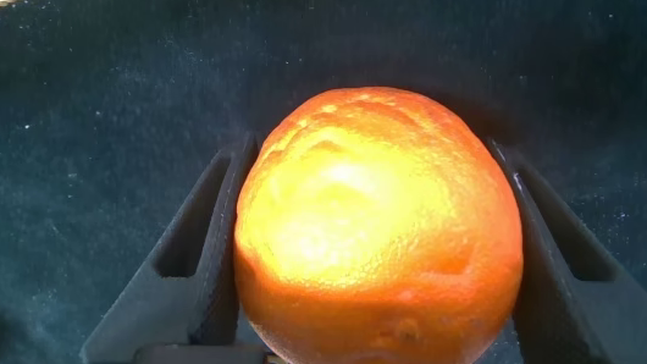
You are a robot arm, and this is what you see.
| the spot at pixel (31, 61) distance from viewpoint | 113 millimeters |
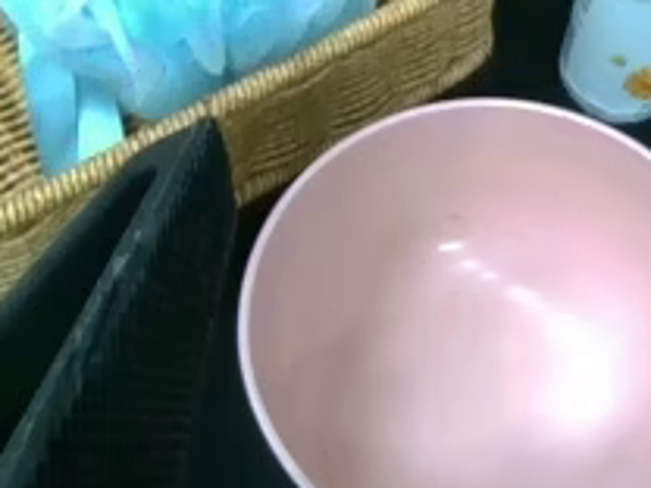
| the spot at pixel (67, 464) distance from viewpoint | 86 millimeters |
